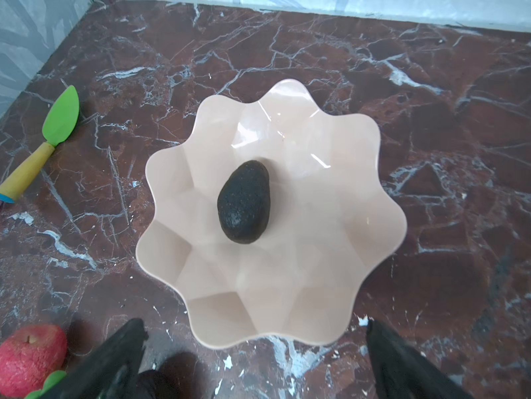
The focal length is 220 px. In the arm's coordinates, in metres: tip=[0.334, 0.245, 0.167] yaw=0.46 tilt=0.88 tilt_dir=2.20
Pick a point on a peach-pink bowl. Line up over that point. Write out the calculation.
Peach-pink bowl: pixel (276, 286)
Going straight down, the gripper lands at: (277, 314)
Gap right in the image ≈ -0.001 m
Gap up in the image ≈ 0.023 m
Image right, in the arm's axes = (cos(yaw), sin(yaw)) = (cos(0.46), sin(0.46)) = (0.896, 0.444)
Image up, in the arm's axes = (-sin(yaw), cos(yaw)) = (-0.444, 0.896)
Move = gap right * image right + gap up * image up = -0.001 * (0.896, 0.444) + 0.023 * (-0.444, 0.896) = (-0.011, 0.020) m
Goal = tip + move = (0.334, 0.245) + (-0.011, 0.020) = (0.323, 0.265) m
Distance to move = sqrt((-0.011)^2 + 0.020^2) = 0.023 m
Lined up before the move (within 0.02 m)? 0.023 >= 0.02, so no
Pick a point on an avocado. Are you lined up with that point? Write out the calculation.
Avocado: pixel (243, 204)
Going straight down, the gripper lands at: (277, 314)
Gap right in the image ≈ -0.027 m
Gap up in the image ≈ 0.092 m
Image right, in the arm's axes = (cos(yaw), sin(yaw)) = (cos(0.46), sin(0.46)) = (0.896, 0.444)
Image up, in the arm's axes = (-sin(yaw), cos(yaw)) = (-0.444, 0.896)
Move = gap right * image right + gap up * image up = -0.027 * (0.896, 0.444) + 0.092 * (-0.444, 0.896) = (-0.065, 0.070) m
Goal = tip + move = (0.334, 0.245) + (-0.065, 0.070) = (0.269, 0.315) m
Distance to move = sqrt((-0.065)^2 + 0.070^2) = 0.096 m
Lined up (within 0.02 m)? 0.096 >= 0.02, so no
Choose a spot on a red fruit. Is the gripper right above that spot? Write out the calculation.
Red fruit: pixel (31, 353)
Going straight down, the gripper lands at: (277, 314)
Gap right in the image ≈ -0.253 m
Gap up in the image ≈ -0.034 m
Image right, in the arm's axes = (cos(yaw), sin(yaw)) = (cos(0.46), sin(0.46)) = (0.896, 0.444)
Image up, in the arm's axes = (-sin(yaw), cos(yaw)) = (-0.444, 0.896)
Move = gap right * image right + gap up * image up = -0.253 * (0.896, 0.444) + (-0.034) * (-0.444, 0.896) = (-0.212, -0.143) m
Goal = tip + move = (0.334, 0.245) + (-0.212, -0.143) = (0.122, 0.102) m
Distance to move = sqrt((-0.212)^2 + (-0.143)^2) = 0.256 m
Lined up (within 0.02 m)? 0.256 >= 0.02, so no
